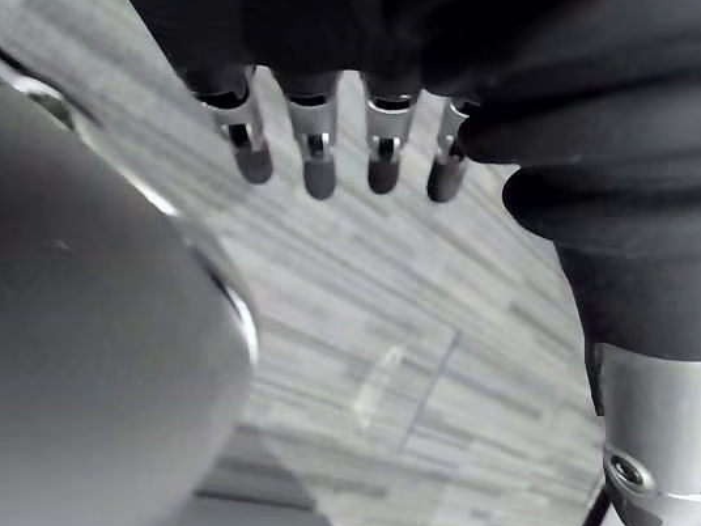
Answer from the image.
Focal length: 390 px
[INFO] distance from camera to the surface at (x=139, y=71): 21.4 in
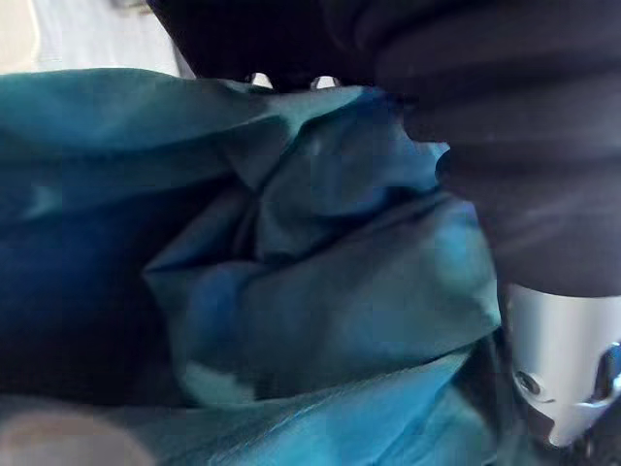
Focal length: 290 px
[INFO] distance from camera to the surface at (x=24, y=188): 3.6 in
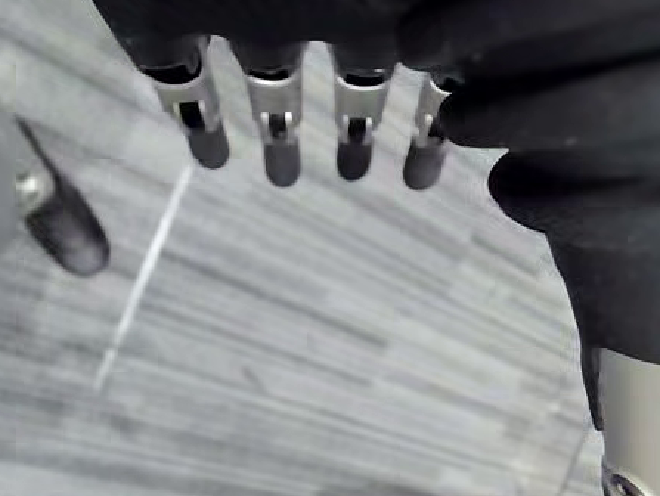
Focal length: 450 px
[INFO] distance from camera to the surface at (x=290, y=179): 7.6 in
